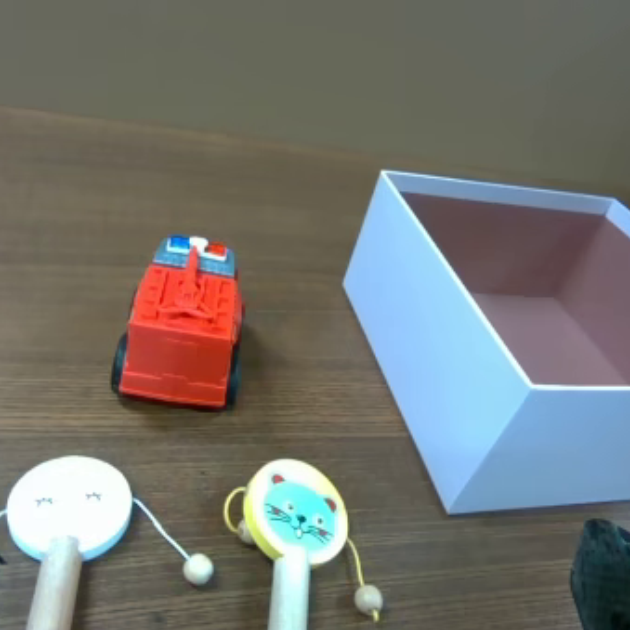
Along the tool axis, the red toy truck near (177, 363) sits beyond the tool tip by 175 mm.
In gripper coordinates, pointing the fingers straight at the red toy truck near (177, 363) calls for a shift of 51 mm left and 62 mm down.
